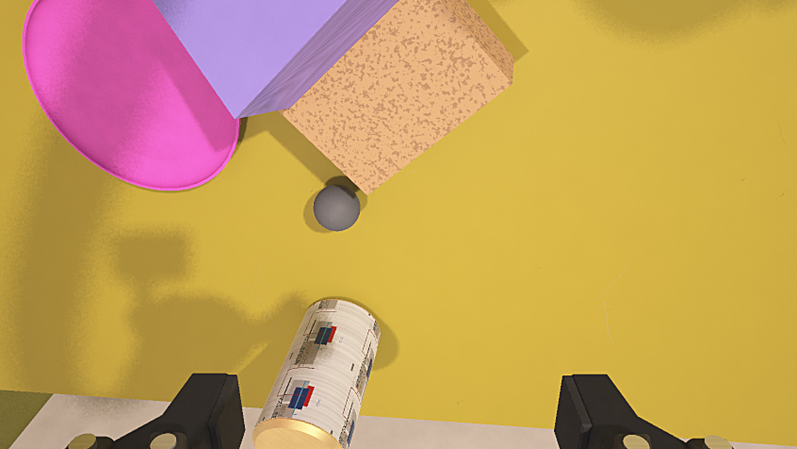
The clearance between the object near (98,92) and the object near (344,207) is 6.2 centimetres.
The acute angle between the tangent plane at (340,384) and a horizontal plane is 90 degrees.
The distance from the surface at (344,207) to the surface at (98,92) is 18.7 centimetres.
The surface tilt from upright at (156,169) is 69 degrees.
